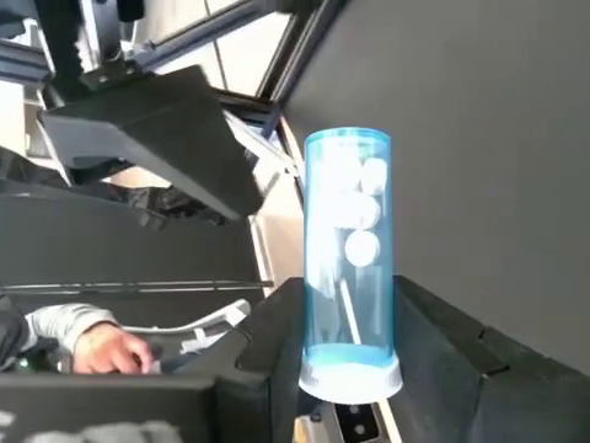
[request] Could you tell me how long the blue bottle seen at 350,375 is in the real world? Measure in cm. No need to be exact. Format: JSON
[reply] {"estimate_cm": 7}
